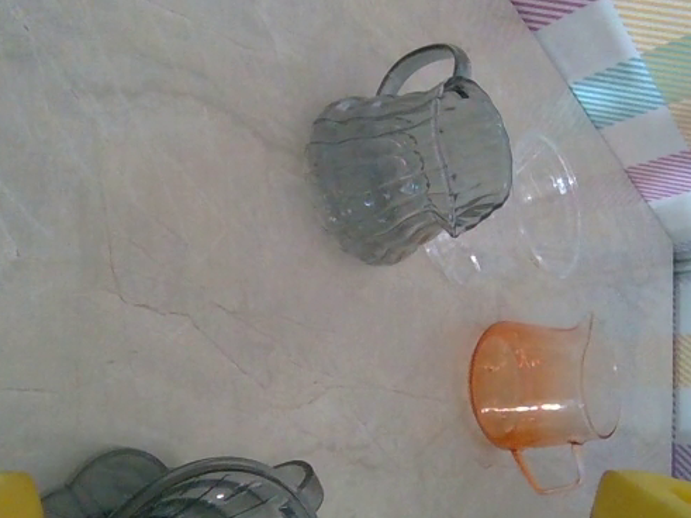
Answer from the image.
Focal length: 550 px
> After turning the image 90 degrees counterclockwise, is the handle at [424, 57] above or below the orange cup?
Below
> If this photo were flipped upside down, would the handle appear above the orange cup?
No
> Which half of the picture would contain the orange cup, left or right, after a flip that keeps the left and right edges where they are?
Right
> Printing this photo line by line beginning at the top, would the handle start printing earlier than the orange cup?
Yes
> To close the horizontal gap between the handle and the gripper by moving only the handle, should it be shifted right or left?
Left
